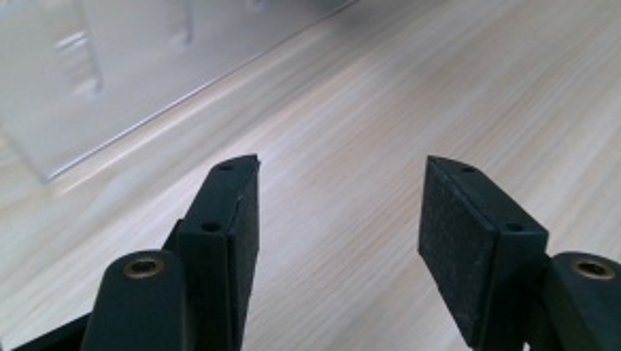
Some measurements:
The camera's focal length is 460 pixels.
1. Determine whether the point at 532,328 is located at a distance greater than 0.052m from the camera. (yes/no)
yes
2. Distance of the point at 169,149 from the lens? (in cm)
around 18.9cm
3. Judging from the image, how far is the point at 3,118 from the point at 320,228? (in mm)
around 111mm
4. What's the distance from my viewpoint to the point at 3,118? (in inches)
around 5.7in
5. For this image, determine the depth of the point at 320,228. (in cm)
around 17.3cm
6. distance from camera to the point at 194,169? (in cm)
around 18.4cm
